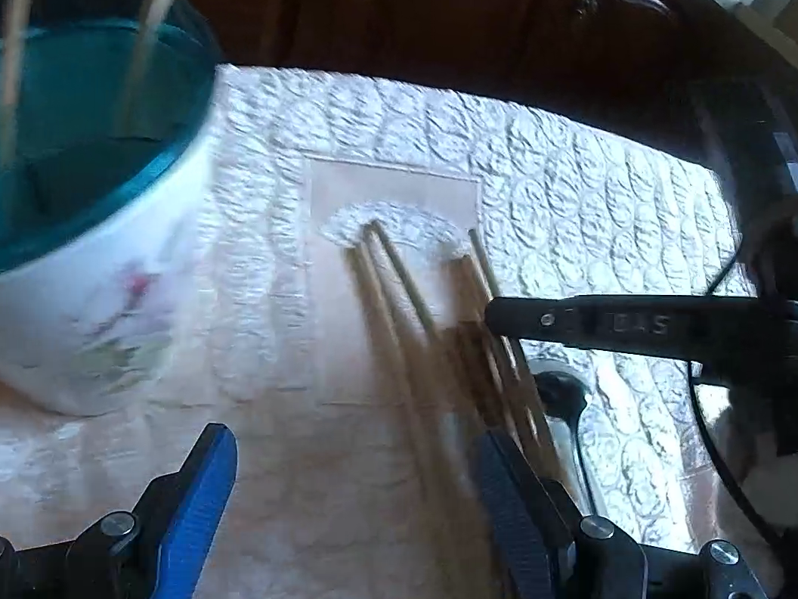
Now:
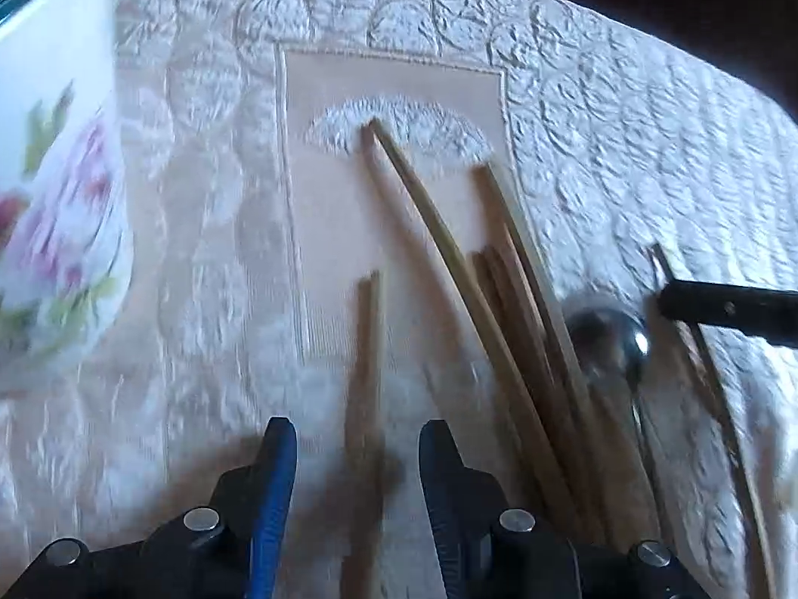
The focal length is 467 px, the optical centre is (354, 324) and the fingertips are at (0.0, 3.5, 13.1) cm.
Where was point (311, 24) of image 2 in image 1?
[330, 137]
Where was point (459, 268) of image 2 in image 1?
[435, 338]
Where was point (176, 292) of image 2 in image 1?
[221, 347]
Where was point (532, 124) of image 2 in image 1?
[502, 223]
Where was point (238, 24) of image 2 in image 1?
[273, 134]
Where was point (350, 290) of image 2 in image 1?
[354, 353]
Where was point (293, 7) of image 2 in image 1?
[317, 122]
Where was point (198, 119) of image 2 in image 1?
[239, 211]
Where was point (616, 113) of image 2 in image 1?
[575, 210]
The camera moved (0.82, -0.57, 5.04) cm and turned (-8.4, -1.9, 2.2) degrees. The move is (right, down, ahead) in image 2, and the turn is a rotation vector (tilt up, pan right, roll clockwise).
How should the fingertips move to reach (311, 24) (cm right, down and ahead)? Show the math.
Same point in image 1: (330, 137)
Lens distortion: too large to triangulate
Depth ≈ 16.5 cm
Right of the camera ≈ -1.8 cm
Down from the camera ≈ -12.5 cm
From the fingertips = (right, down, depth) - fingertips = (-1.8, -12.5, 16.5) - (0.0, 3.5, 13.1) = (-1.8, -16.0, 3.4) cm
Would closing now pinch that exact spot? no
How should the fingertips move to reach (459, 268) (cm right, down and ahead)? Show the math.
Same point in image 1: (435, 338)
Lens distortion: small
Without the rotation = (435, 338) rotated by (8.4, 1.9, -2.2) degrees = (451, 266)
Disparity in x = 451 - 459 = -8 px, too small to triangulate
Depth ≈ 15.6 cm
Right of the camera = (x - centre x) × depth / focal length = (459 - 354) × 15.6 / 467 = 3.5 cm
Down from the camera = (y - centre y) × depth / focal length = (268 - 324) × 15.6 / 467 = -1.9 cm
From the fingertips = (right, down, depth) - fingertips = (3.5, -1.9, 15.6) - (0.0, 3.5, 13.1) = (3.5, -5.4, 2.5) cm
Would closing now pinch that exact spot? no
